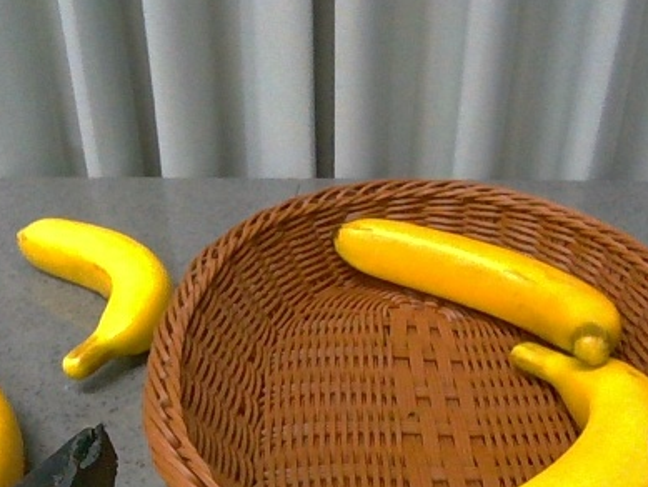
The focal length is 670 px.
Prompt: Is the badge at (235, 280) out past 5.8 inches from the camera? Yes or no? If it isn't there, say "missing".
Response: missing

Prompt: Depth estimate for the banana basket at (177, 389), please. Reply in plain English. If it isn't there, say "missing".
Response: Looks like 10.2 inches.

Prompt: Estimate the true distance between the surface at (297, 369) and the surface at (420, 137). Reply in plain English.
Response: Roughly 14.8 inches in a straight line.

